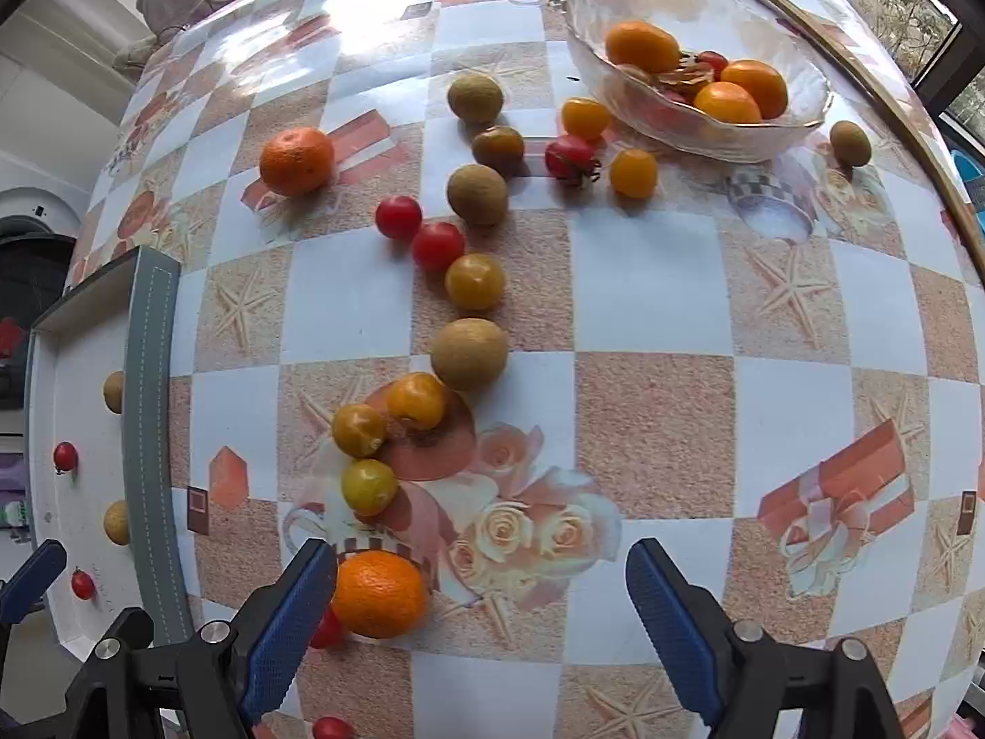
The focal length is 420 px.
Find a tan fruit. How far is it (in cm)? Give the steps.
Location: (469, 353)
Edges: (430, 354), (507, 354)
Apparent size = 507 - 430 = 77 px
Real size ≈ 2.7 cm
Distance = focal length * real size / apparent size = 420 * 2.7 / 77 = 14.7 cm
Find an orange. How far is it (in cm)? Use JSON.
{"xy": [381, 598], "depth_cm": 13.9}
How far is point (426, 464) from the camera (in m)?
0.167
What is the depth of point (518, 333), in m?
0.161
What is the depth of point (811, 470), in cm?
13.7
